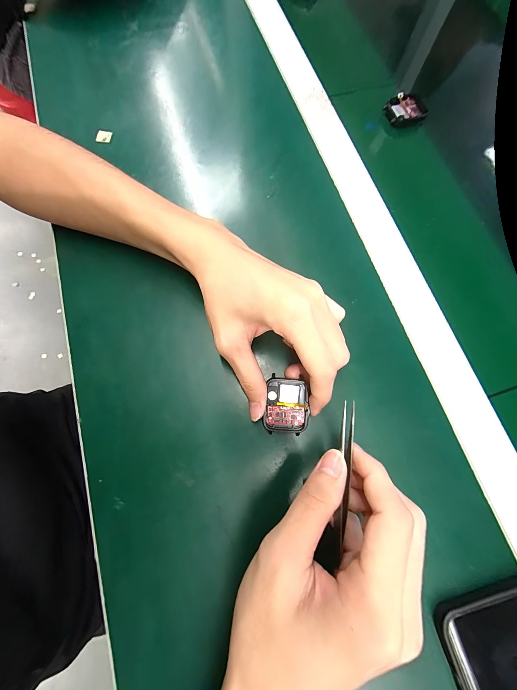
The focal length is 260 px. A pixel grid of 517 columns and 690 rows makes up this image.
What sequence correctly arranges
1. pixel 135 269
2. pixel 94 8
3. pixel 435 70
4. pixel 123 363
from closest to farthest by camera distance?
pixel 123 363 → pixel 135 269 → pixel 94 8 → pixel 435 70

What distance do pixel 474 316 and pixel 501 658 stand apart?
1.408 m

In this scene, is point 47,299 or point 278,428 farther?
point 47,299

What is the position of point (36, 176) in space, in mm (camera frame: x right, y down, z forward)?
(-184, -140, 214)

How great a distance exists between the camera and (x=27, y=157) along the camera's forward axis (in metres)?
0.213

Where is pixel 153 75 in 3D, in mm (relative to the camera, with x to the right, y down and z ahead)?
(-132, -338, 323)

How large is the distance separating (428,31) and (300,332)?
0.827m

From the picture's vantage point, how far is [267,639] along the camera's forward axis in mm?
127

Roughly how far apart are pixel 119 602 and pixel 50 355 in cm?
108.9

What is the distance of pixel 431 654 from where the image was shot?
0.596 ft

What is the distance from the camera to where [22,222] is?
118.1 cm

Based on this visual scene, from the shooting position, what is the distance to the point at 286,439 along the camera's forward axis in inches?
8.42

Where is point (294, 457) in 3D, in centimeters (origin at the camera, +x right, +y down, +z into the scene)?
(2.9, 9.1, 20.9)

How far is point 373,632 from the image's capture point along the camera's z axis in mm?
112

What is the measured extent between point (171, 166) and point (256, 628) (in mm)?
384

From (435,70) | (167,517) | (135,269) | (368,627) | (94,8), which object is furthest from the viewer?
(435,70)

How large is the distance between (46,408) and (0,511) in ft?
0.529

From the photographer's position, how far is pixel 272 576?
0.135 meters

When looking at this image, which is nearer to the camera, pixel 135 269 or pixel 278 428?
pixel 278 428

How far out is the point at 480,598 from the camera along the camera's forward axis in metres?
0.181

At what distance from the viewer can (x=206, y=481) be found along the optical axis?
0.203m

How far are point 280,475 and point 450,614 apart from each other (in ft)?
0.476

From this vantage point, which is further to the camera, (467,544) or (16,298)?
(16,298)
